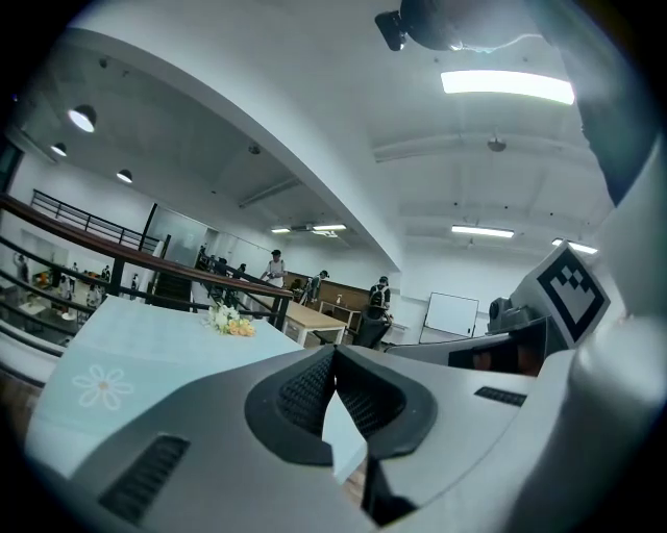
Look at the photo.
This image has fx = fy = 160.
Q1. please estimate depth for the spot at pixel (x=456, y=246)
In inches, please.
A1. 142

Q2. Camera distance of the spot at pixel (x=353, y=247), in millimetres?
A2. 5412

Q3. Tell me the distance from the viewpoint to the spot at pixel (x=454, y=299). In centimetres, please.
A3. 332

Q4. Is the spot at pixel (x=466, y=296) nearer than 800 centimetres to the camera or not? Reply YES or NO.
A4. YES

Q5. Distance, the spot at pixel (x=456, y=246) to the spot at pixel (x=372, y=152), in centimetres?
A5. 332

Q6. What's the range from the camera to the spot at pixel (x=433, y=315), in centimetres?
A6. 351

